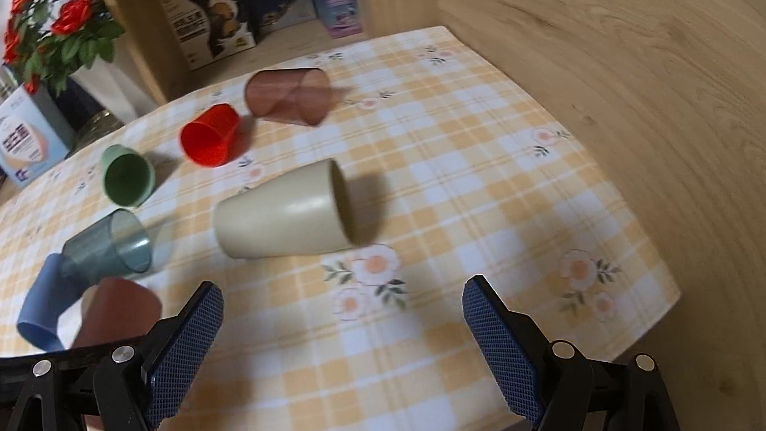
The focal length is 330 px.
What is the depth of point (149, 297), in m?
0.205
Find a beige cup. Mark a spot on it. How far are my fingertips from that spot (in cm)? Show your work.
Where the fingertips would meet: at (342, 289), depth: about 12.9 cm
Beige cup: at (297, 214), depth: about 23.2 cm
Ahead = object depth - fingertip depth = 23.2 - 12.9 = 10.3 cm
Right of the fingertips: about -3.2 cm
Down from the fingertips: about -2.6 cm
Total distance = sqrt(ahead^2 + right^2 + down^2) = sqrt(10.3^2 + (-3.2)^2 + (-2.6)^2) = 11.1 cm
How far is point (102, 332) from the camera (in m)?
0.156
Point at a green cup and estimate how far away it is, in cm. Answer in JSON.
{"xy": [126, 173], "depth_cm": 38.2}
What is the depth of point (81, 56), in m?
0.374
